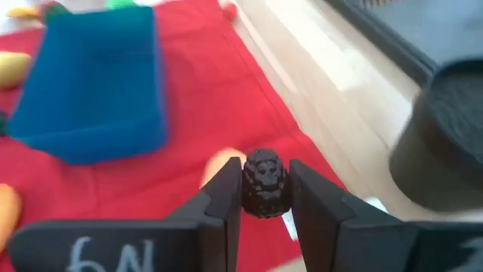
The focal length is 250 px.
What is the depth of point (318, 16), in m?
0.41
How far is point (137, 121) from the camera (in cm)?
21.5
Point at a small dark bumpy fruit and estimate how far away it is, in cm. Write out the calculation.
Pixel: (266, 182)
Edges: (266, 149), (266, 217)
Size in pixels = 217 − 149 = 68 px
True size ≈ 2.8 cm
Distance from the camera = focal length × true size / size in pixels = 250 × 2.8 / 68 = 10.3 cm
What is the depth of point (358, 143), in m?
0.27
